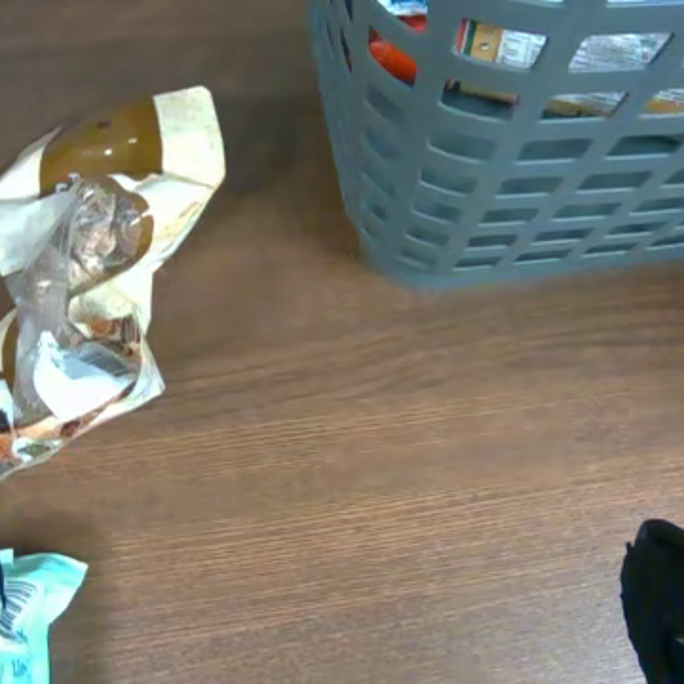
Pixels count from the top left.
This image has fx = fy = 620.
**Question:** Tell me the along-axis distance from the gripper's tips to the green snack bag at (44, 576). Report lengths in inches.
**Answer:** 4.7 inches.

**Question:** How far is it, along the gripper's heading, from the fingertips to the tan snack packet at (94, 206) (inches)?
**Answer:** 8.9 inches.

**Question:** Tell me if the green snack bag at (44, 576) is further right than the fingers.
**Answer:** No.

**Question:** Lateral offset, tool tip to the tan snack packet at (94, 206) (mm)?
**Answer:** 112 millimeters left.

